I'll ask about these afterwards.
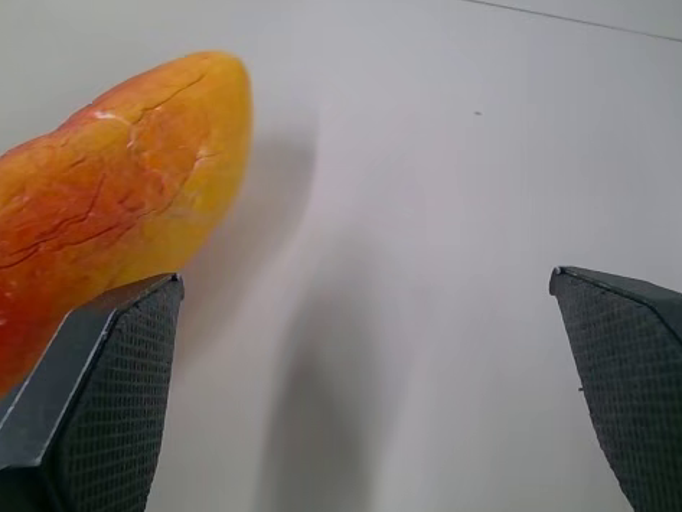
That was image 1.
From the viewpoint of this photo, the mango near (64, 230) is 110 mm away.
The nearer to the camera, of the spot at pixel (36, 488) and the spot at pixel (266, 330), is the spot at pixel (36, 488).
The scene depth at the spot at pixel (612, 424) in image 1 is 83 mm.
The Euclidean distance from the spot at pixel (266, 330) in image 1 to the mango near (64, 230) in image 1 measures 56 mm.
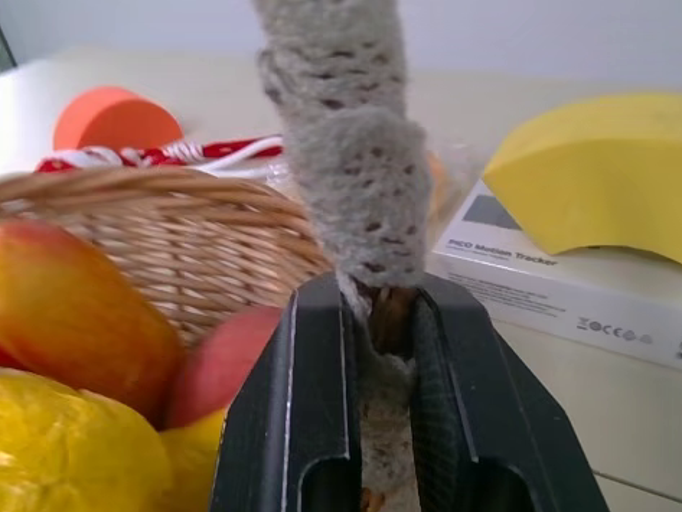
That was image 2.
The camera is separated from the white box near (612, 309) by 253 mm.
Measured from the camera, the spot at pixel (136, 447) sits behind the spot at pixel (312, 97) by 60 mm.
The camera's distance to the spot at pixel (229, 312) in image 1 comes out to 148 mm.
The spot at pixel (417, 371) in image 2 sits 79 mm from the camera.
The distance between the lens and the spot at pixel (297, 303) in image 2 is 77 mm.
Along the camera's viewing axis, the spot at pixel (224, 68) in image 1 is 157 mm out.
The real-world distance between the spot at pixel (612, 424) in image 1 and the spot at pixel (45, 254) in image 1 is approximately 102 mm.
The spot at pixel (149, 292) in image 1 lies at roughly 82 mm from the camera.
